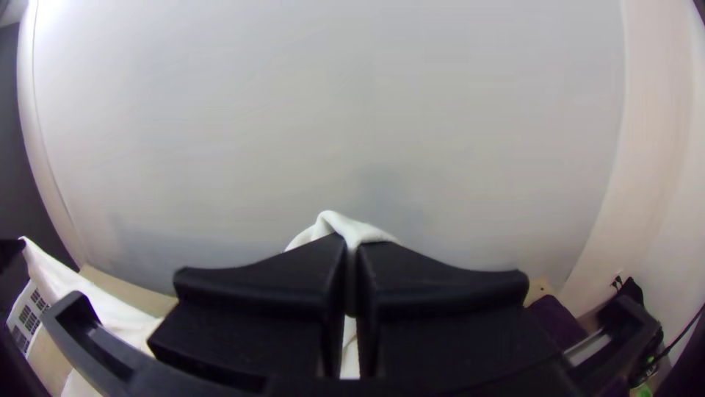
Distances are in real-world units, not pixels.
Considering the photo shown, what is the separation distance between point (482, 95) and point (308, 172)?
0.292m

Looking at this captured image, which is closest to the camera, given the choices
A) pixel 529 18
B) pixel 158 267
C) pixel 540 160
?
pixel 529 18

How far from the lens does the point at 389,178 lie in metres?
0.391

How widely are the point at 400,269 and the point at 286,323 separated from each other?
0.029 meters

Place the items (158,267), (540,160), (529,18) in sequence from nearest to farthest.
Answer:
1. (529,18)
2. (540,160)
3. (158,267)

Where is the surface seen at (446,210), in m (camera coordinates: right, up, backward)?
(0.162, -0.073, -0.415)

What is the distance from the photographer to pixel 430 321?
3.7cm

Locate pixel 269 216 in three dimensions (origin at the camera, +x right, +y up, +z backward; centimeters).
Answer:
(-14.9, -8.5, -42.5)

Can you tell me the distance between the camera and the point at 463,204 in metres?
0.410

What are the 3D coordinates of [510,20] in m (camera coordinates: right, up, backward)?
(0.237, 0.223, -0.277)

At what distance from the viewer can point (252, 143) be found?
370mm

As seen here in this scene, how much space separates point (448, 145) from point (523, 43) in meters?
0.212

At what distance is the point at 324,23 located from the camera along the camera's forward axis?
11.67 inches

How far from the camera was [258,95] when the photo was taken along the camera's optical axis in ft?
1.111

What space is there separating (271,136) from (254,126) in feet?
0.101

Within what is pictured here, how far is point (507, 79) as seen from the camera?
31.7 centimetres

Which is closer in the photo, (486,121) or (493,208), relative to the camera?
(486,121)

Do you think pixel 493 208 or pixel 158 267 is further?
pixel 158 267

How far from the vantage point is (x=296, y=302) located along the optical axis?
0.037 m

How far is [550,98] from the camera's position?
32.3cm

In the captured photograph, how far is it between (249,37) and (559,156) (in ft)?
1.889

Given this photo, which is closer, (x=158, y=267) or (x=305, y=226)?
(x=305, y=226)

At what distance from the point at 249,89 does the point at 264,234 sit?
26.4cm
